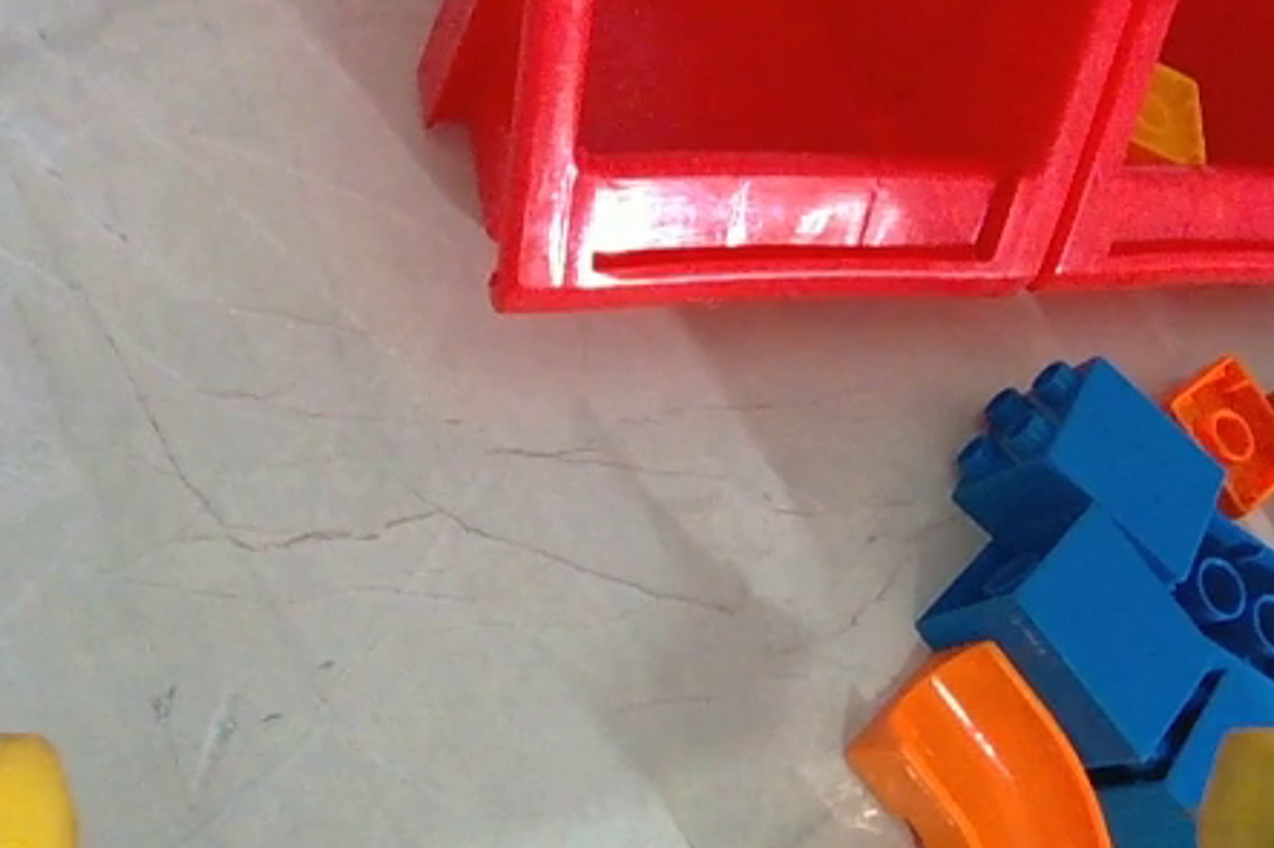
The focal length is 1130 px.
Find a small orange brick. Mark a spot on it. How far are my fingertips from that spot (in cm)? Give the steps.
Where the fingertips would meet: pixel (634, 796), depth ~ 9.3 cm
Small orange brick: pixel (1226, 409), depth ~ 27.6 cm
Forward = object depth - fingertip depth = 27.6 - 9.3 = 18.3 cm
Right of the fingertips ~ 14.7 cm
Down from the fingertips ~ -2.5 cm
Straight-line distance = sqrt(forward**2 + right**2 + down**2) = sqrt(18.3**2 + 14.7**2 + (-2.5)**2) = 23.6 cm
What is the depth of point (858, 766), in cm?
21.4
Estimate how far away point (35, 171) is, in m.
0.199
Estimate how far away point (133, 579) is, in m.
0.180
